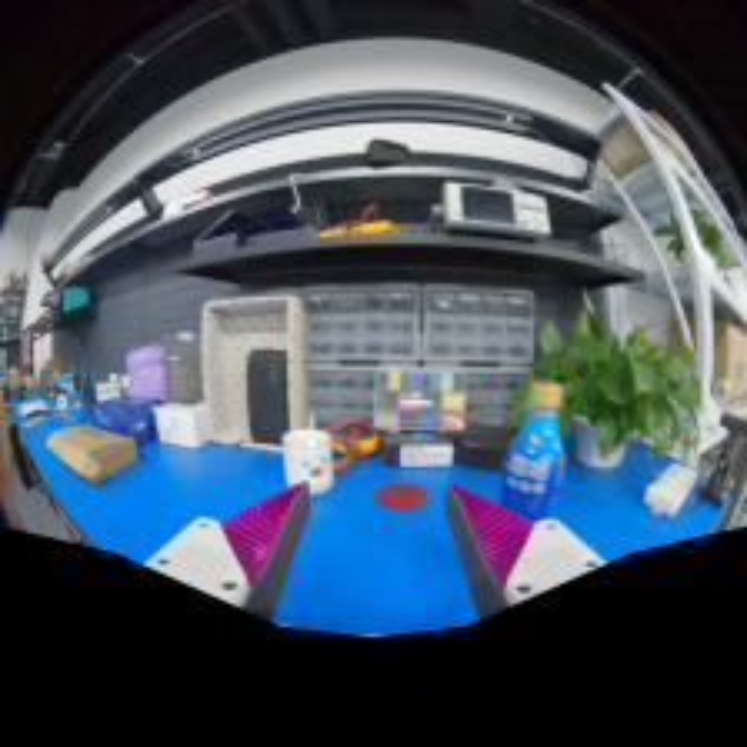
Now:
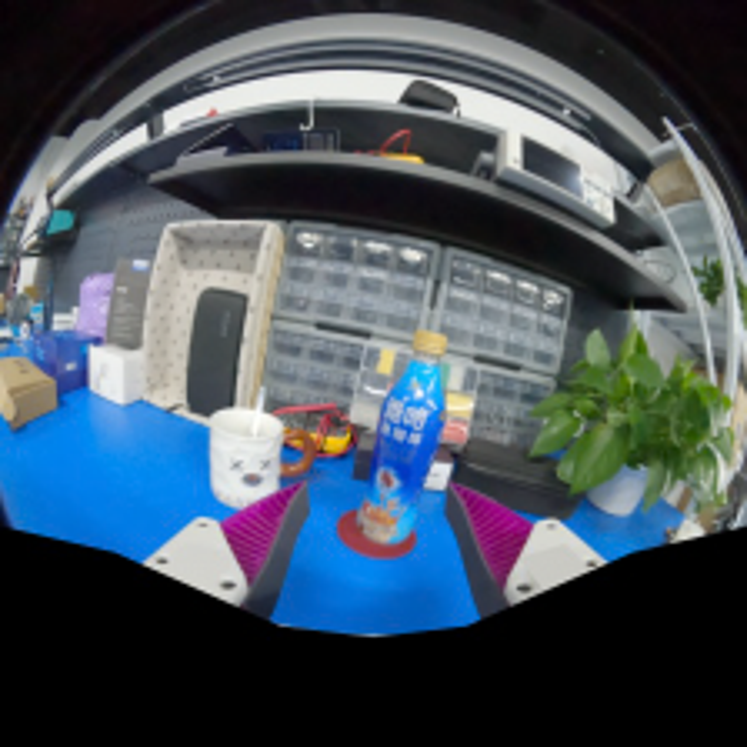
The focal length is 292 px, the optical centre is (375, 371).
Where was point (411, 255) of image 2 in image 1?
[399, 296]
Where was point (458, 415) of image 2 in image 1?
[453, 410]
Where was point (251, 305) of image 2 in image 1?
[290, 358]
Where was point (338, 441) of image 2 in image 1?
[369, 443]
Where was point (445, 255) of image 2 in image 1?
[423, 290]
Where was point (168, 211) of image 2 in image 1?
[190, 282]
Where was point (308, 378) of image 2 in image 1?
[340, 402]
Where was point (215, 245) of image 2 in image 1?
[247, 314]
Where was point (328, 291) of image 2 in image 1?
[343, 336]
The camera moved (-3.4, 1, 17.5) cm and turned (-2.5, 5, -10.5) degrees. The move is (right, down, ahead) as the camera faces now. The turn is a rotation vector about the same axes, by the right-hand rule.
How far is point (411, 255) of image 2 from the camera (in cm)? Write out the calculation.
Same point in image 1: (399, 296)
Lens distortion: too large to triangulate
Depth by eye: about 47.9 cm
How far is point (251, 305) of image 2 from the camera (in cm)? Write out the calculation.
Same point in image 1: (290, 358)
Lens distortion: too large to triangulate
Depth by eye: about 40.5 cm
